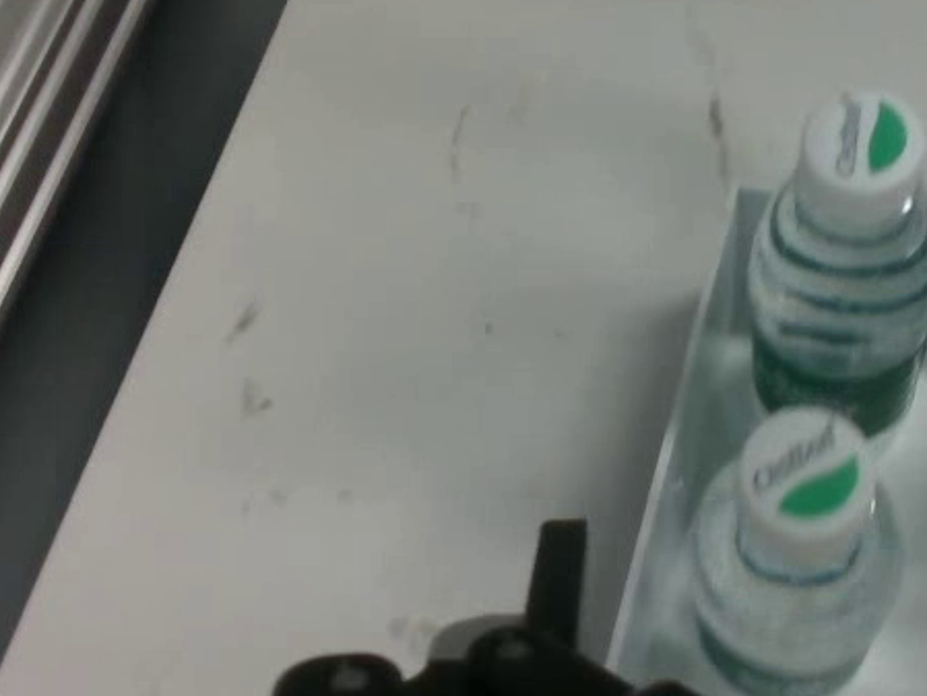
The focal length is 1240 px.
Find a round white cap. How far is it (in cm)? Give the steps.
Location: (864, 143)
Edges: (845, 234), (873, 94)
Size in the image = √((873 − 845)² + (234 − 94)²) = 143 px
True size ≈ 3.8 cm
Distance = focal length × true size / size in the image = 1240 × 3.8 / 143 = 33.0 cm
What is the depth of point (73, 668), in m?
0.481
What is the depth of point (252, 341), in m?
0.534
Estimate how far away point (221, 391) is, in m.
0.526
